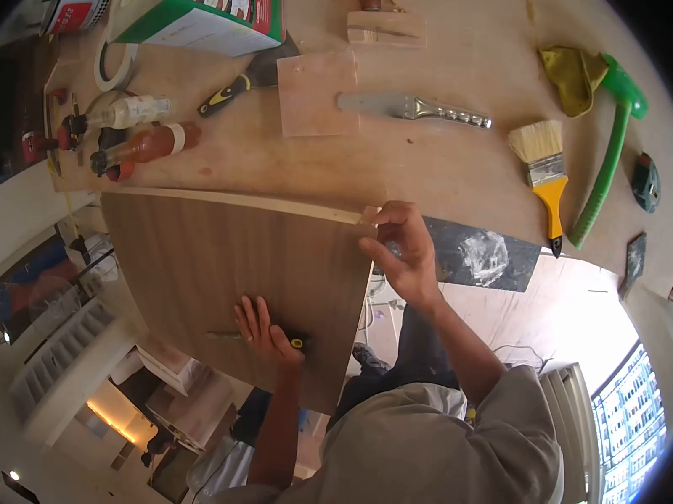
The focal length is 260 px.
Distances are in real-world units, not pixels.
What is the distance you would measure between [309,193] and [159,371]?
2.456m

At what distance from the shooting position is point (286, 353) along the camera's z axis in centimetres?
43.4

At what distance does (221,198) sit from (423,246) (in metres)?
0.312

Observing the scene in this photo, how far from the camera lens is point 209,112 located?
34.5cm

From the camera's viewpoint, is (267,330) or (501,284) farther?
(501,284)

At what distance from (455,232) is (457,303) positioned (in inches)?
29.88

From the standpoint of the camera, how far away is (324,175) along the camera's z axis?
1.278 feet

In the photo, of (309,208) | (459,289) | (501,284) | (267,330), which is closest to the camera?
(309,208)

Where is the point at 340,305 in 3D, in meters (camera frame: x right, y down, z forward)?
(0.007, 0.087, 0.412)

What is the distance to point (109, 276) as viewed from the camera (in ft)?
6.209

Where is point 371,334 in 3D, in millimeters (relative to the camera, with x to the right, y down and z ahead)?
(227, 513, 1542)

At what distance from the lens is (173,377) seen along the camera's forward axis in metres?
1.807

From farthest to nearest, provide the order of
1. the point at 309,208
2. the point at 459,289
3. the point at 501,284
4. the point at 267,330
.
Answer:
the point at 459,289 > the point at 501,284 > the point at 267,330 > the point at 309,208

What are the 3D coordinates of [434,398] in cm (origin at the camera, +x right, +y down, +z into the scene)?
(21.7, 30.7, 45.5)

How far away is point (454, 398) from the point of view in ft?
1.488

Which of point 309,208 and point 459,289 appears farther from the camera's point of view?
point 459,289

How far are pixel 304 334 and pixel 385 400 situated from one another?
0.255 m

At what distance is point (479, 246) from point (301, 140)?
23.42 inches

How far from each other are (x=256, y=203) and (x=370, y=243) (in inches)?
6.95

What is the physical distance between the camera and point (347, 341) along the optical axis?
0.449m

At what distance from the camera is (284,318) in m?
0.467

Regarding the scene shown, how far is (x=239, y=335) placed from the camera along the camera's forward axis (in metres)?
0.507
